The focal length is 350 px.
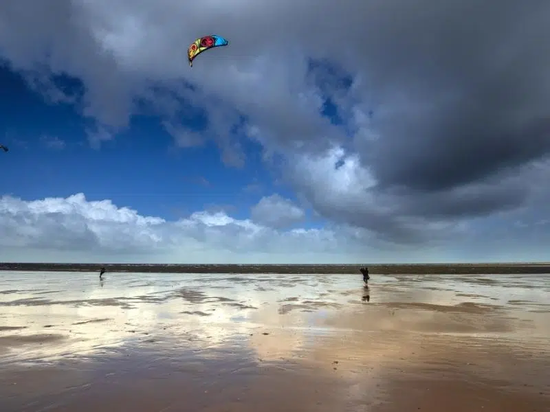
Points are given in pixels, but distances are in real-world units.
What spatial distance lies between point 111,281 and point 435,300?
41855 millimetres

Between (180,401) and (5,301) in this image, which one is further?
(5,301)

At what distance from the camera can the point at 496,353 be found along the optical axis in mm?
11242

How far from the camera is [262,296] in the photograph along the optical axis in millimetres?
28672

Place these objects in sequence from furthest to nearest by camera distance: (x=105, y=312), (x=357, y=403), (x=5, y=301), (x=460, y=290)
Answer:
(x=460, y=290) → (x=5, y=301) → (x=105, y=312) → (x=357, y=403)

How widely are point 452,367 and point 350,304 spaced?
551 inches

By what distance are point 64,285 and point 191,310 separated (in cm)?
2808

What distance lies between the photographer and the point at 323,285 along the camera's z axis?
42844 millimetres

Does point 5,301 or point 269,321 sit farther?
point 5,301

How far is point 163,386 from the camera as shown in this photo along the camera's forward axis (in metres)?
8.55

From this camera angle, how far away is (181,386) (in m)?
8.47

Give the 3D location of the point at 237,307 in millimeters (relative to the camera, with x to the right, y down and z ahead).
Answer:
(-2398, 6535, 22125)

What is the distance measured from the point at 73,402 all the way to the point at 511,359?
12.1 metres

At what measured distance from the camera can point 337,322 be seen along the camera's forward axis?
666 inches

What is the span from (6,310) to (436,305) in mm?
27724

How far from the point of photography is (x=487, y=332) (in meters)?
14.7

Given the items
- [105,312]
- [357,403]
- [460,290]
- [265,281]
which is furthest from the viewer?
[265,281]

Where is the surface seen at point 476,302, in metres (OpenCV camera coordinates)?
(14.45, 6.94, 24.84)

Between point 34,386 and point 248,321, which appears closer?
point 34,386

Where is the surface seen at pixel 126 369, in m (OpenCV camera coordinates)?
(-4.20, 4.63, 9.75)

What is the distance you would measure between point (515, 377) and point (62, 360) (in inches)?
510

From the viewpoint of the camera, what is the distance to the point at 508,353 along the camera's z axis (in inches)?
442

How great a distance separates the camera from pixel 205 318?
18.3 metres
